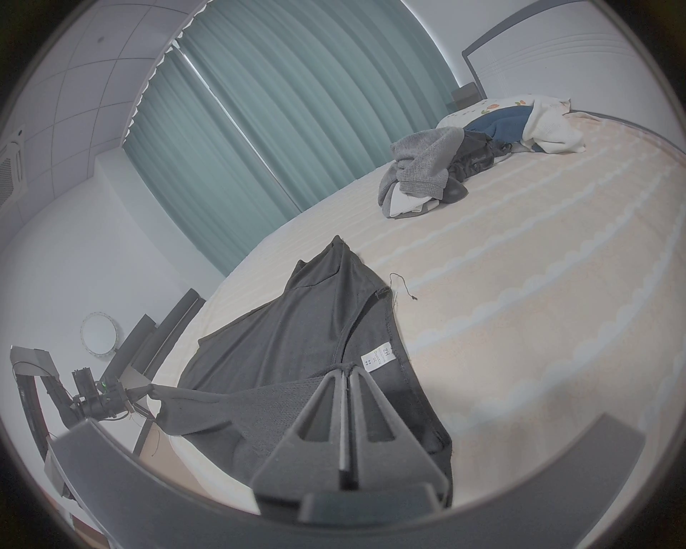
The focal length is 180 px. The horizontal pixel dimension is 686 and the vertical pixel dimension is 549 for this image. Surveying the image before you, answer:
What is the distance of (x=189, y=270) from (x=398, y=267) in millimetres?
2749

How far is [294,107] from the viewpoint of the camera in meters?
1.11

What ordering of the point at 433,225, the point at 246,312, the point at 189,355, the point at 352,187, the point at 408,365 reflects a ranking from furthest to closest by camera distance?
the point at 352,187
the point at 189,355
the point at 246,312
the point at 433,225
the point at 408,365

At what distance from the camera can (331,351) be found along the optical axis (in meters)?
0.21

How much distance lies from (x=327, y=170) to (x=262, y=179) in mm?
627

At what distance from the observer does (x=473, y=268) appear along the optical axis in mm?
178

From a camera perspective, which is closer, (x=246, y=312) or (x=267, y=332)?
(x=267, y=332)

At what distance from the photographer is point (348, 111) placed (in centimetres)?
111.5

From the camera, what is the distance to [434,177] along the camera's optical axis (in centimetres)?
27.8

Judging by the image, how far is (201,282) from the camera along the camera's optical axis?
2134mm

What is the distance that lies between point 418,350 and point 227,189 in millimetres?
2138

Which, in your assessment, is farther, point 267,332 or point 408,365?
point 267,332

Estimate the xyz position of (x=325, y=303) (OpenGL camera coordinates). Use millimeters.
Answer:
(-26, -44, -279)

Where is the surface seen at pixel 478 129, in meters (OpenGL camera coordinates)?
(0.324, 0.346, -0.305)

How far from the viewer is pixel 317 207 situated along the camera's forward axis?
3.821 ft

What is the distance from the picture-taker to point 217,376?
0.948ft

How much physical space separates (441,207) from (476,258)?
16.2cm

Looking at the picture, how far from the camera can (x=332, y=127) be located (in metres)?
1.21

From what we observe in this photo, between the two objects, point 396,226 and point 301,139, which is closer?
point 396,226

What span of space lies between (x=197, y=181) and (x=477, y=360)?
2.47 m

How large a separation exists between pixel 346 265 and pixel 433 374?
20.5 cm

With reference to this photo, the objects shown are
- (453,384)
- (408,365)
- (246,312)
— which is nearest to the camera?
(453,384)

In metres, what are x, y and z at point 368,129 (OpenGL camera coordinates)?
(0.197, 1.112, -1.188)
